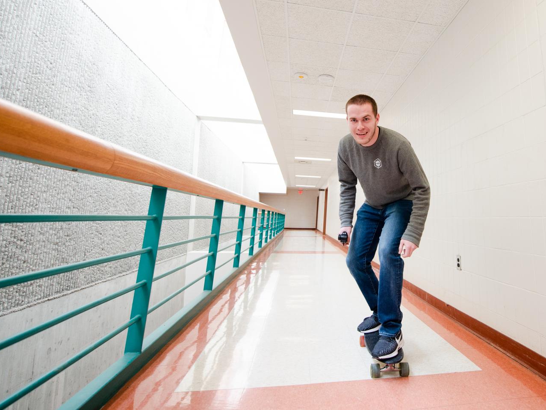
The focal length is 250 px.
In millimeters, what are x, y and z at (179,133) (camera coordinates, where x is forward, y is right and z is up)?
(4061, -1528, 1166)

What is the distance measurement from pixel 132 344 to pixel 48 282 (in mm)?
1245

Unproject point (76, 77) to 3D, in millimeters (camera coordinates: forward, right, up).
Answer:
(1940, -1521, 988)

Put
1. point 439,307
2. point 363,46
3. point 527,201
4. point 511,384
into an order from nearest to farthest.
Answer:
point 511,384
point 527,201
point 439,307
point 363,46

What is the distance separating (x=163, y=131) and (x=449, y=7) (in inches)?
134

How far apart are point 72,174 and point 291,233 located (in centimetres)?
1008

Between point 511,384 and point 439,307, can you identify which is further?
point 439,307

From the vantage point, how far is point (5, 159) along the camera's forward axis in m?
1.52

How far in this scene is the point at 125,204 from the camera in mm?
2604

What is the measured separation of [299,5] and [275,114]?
7.29 feet

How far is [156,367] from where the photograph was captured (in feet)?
3.42

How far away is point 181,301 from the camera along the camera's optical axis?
406 cm

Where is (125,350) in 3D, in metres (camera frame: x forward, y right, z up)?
(1.03, -0.60, -0.60)

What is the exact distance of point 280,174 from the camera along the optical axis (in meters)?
12.0

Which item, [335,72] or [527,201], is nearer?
[527,201]

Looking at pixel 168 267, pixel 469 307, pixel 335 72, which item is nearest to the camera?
pixel 469 307

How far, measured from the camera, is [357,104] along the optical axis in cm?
118

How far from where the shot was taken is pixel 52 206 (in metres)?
1.77

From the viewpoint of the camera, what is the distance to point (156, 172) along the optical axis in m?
0.98

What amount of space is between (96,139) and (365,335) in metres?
1.39

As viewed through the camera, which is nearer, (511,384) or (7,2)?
(511,384)

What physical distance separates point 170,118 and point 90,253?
7.62 ft

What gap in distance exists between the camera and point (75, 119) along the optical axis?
1953 millimetres
